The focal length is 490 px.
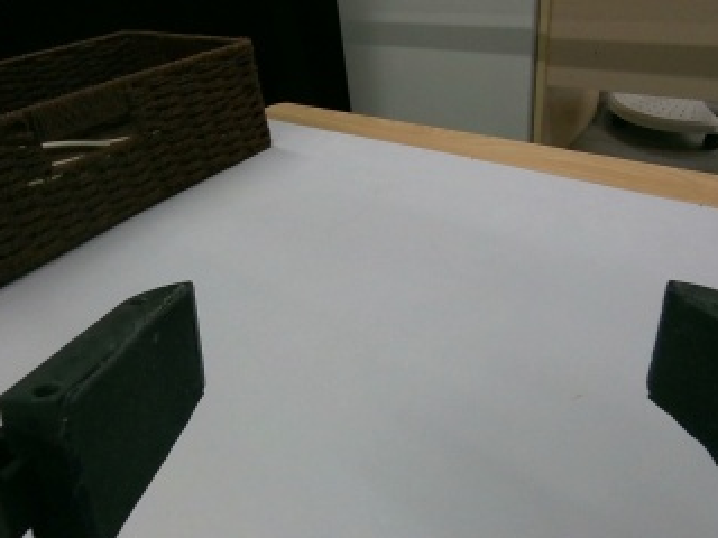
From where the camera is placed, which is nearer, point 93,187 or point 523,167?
point 93,187

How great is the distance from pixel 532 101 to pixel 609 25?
28.9 centimetres

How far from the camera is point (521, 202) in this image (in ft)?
1.324

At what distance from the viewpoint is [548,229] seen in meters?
0.367

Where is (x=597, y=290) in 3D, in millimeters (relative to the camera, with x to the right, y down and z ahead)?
(155, 14, 308)

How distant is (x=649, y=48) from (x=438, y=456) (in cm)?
137.5

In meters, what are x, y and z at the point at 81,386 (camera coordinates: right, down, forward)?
(-0.035, 0.015, 0.064)

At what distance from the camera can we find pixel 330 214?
1.425 ft

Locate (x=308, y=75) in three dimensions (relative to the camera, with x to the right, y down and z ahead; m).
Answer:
(-0.164, -0.641, 1.615)

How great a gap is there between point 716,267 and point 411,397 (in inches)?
8.69

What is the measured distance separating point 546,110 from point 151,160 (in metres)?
1.351

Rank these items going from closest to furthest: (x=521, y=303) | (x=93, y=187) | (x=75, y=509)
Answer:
(x=75, y=509), (x=521, y=303), (x=93, y=187)

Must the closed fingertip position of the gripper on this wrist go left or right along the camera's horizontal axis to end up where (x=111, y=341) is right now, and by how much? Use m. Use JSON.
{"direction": "left", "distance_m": 0.050}

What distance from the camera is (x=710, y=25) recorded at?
110.5 cm

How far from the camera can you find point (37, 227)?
0.420 m

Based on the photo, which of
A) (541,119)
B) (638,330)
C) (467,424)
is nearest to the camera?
(467,424)

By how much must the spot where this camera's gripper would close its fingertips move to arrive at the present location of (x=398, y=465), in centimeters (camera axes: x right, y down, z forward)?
(0.5, 8.9, 12.3)

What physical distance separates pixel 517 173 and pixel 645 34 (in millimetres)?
1083

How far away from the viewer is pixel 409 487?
22.5cm

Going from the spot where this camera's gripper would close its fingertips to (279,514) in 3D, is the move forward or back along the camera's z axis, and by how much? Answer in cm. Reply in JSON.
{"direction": "forward", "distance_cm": 11.3}

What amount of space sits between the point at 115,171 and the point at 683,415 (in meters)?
0.479

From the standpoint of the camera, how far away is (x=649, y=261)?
0.321 metres

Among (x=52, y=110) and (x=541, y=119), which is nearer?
(x=52, y=110)

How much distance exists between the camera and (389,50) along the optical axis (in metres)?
1.675

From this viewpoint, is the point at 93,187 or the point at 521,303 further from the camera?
the point at 93,187

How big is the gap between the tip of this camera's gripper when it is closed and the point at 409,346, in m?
0.189

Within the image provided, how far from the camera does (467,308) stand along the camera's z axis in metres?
0.314
